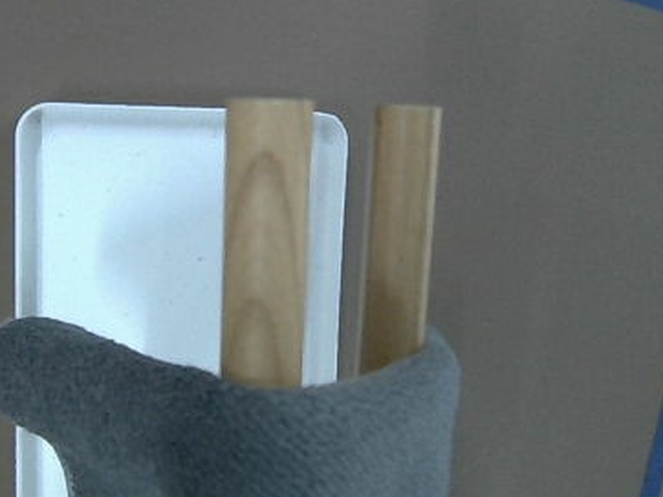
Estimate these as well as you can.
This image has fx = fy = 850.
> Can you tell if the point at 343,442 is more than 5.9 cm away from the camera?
yes
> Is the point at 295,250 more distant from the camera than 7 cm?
yes
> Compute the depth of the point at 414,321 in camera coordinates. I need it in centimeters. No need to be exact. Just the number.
19
